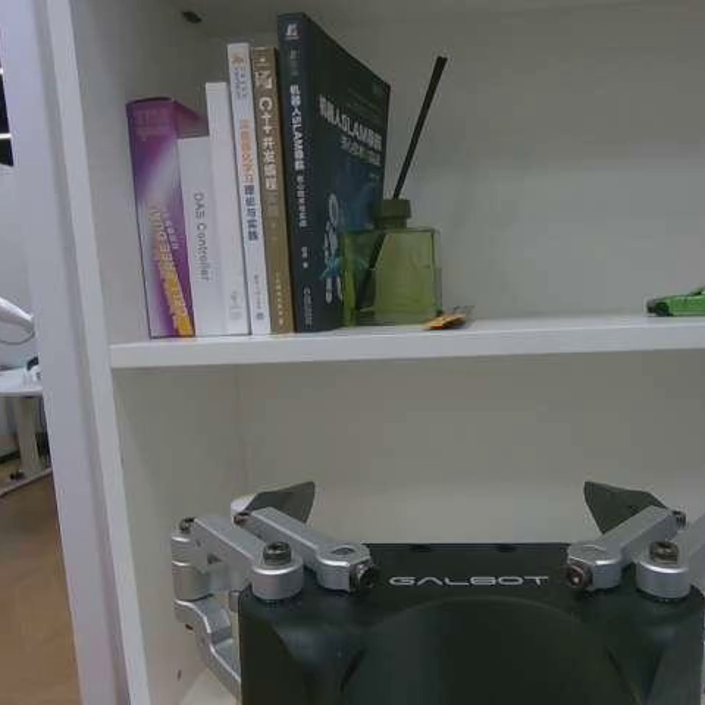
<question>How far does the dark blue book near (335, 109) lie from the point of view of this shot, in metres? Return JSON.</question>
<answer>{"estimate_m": 0.517}</answer>
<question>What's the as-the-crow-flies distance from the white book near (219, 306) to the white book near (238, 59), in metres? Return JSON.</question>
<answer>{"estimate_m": 0.202}</answer>
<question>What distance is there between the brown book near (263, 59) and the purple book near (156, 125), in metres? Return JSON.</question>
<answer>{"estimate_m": 0.109}</answer>
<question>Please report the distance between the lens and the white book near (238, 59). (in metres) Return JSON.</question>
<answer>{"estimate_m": 0.465}</answer>
